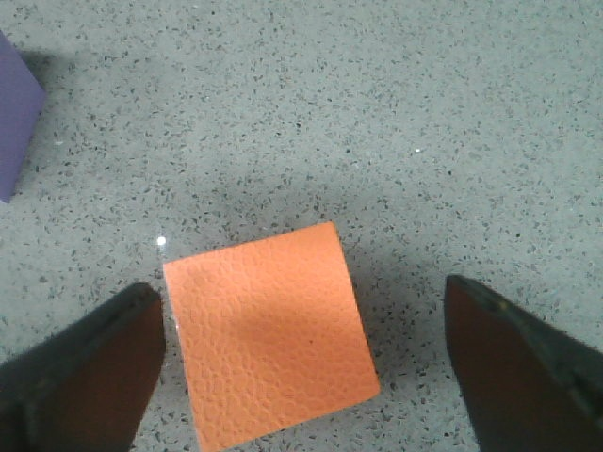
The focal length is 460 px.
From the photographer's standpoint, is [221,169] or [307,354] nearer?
[307,354]

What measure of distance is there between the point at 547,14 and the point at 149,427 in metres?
0.310

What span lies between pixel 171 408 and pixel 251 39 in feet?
0.617

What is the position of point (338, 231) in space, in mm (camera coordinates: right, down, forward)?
(18, 13, 224)

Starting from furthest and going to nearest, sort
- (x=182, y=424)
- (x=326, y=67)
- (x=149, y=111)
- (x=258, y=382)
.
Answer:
(x=326, y=67) > (x=149, y=111) > (x=182, y=424) > (x=258, y=382)

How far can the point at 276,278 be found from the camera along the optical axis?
15.2 centimetres

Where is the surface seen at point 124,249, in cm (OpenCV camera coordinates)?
(-8.0, 2.0, 21.0)

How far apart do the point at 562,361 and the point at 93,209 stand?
7.81 inches

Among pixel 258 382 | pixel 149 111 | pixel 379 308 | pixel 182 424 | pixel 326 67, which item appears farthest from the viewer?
pixel 326 67

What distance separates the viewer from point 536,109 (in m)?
0.260

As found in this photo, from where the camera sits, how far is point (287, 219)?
0.734 feet

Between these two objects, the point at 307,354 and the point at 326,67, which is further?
the point at 326,67

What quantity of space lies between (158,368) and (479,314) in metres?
0.073

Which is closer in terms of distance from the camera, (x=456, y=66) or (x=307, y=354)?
(x=307, y=354)

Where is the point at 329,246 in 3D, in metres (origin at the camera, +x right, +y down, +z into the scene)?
(0.009, 0.014, 0.158)

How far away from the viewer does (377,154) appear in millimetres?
240

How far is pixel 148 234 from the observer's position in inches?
8.42

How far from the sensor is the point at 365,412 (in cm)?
19.9

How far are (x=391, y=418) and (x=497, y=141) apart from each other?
0.495ft

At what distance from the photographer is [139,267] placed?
0.209 m

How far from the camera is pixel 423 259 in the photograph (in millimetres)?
224

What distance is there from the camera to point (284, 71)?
0.251m

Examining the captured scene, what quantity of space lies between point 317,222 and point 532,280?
108 millimetres
